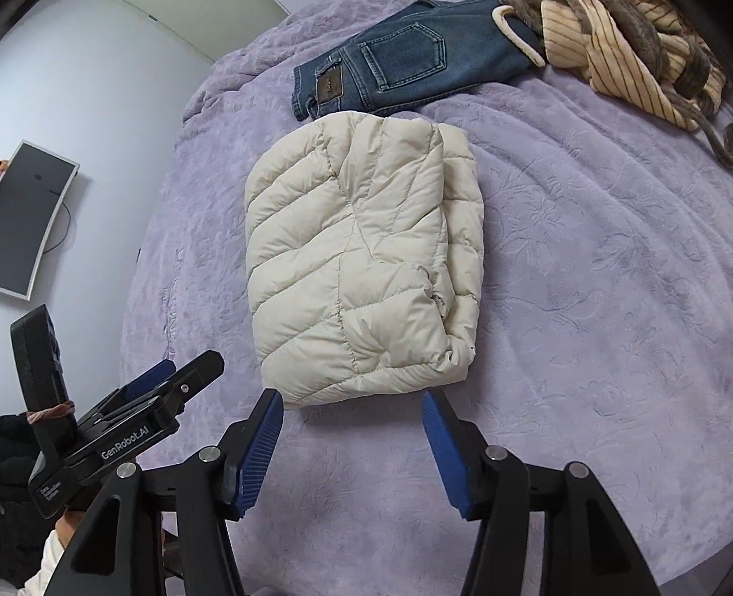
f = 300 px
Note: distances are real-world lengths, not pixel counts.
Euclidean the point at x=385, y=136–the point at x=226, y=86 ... 94.9 centimetres.
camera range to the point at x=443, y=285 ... 21.2 centimetres.
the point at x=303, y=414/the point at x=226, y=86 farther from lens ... The point at x=226, y=86.
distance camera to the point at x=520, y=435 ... 23.1 centimetres.
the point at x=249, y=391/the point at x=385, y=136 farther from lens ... The point at x=249, y=391.
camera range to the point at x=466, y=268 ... 21.5 centimetres.
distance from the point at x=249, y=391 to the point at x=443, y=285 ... 25.2 centimetres.
